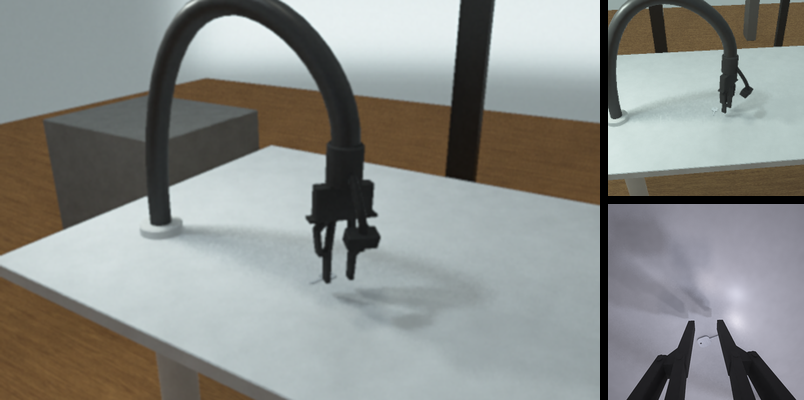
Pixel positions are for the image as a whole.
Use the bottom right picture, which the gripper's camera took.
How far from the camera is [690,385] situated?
20.8 cm

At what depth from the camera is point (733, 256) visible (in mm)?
110

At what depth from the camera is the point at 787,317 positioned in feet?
0.50

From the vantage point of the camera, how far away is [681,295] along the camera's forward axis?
124 mm

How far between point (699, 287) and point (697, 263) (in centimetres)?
3.4

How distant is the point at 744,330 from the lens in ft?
0.51

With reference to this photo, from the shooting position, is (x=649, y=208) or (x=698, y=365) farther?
(x=698, y=365)

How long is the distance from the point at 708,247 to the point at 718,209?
41 millimetres

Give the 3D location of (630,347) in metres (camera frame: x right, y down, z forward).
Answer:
(-0.149, 0.090, 0.151)

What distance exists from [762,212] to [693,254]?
98 millimetres

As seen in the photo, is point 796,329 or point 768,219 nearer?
point 768,219

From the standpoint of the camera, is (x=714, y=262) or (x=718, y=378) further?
(x=718, y=378)

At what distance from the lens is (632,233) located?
0.09m

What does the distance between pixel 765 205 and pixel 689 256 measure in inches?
4.32

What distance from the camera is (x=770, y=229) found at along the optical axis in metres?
0.10

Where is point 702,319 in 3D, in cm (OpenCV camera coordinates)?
(-0.6, 3.1, 14.1)

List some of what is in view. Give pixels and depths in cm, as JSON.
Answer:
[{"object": "key", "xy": [705, 341], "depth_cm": 15.5}]

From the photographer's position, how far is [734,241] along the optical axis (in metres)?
0.10
